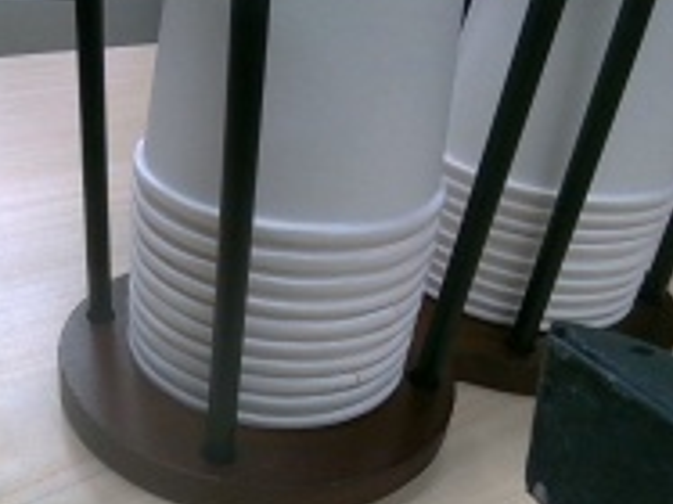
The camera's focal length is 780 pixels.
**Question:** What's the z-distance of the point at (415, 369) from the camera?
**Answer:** Approx. 21.1cm.

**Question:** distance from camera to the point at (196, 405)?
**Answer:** Approx. 18.5cm.

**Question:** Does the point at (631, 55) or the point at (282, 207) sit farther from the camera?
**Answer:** The point at (631, 55).

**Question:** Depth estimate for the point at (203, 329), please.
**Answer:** Approx. 17.5cm.

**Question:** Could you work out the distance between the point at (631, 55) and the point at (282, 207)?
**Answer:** Approx. 9.4cm.

